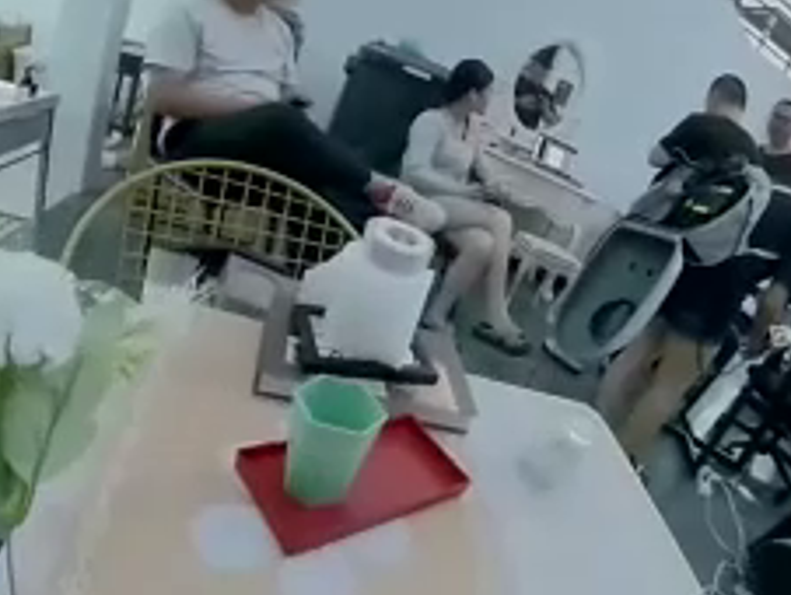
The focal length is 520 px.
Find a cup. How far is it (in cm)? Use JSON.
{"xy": [337, 442], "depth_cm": 38.4}
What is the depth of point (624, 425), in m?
1.792
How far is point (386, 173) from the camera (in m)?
2.481
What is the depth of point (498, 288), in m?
2.200
